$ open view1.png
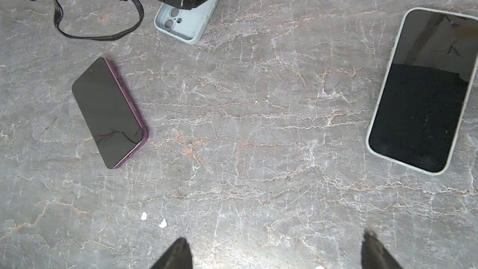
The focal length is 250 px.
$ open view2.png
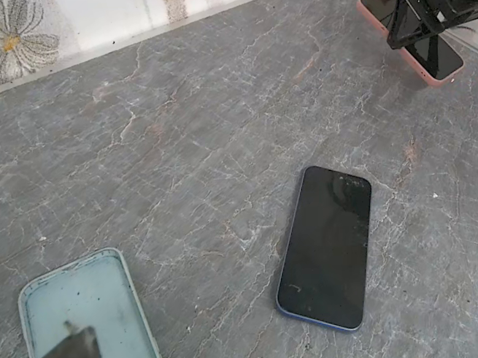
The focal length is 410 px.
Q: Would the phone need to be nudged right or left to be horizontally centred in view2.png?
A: left
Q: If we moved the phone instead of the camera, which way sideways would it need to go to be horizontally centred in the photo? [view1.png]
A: left
